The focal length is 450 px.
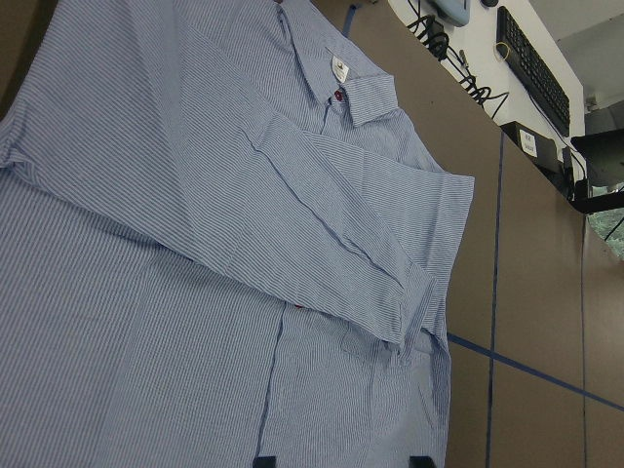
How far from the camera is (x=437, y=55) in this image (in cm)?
87.5

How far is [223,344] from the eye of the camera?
14.59 inches

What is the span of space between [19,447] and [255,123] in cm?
30.2

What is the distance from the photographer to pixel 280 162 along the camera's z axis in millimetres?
433

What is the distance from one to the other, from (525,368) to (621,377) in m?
0.578

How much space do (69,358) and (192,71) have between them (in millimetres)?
245

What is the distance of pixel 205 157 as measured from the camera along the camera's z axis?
37.4 cm

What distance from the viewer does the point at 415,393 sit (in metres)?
0.537

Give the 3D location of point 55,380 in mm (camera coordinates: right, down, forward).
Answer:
(-162, 91, 285)

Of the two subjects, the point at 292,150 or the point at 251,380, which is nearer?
the point at 251,380

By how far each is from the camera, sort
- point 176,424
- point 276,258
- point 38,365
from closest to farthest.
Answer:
point 38,365, point 176,424, point 276,258

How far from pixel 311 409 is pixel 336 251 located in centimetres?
15.8

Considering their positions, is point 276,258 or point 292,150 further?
point 292,150

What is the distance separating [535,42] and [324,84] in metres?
1.140

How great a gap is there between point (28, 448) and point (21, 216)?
0.141 m

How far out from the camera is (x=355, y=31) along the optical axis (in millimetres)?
557

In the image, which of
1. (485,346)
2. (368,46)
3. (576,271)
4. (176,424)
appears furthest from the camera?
(576,271)

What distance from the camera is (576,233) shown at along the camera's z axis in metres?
1.035

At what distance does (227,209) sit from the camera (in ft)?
1.231

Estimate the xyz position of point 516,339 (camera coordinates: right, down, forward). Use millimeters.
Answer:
(336, 170, 747)

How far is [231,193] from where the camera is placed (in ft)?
1.255

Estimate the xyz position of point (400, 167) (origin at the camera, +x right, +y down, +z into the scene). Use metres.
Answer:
(0.111, -0.088, 0.572)

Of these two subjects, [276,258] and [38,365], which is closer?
[38,365]
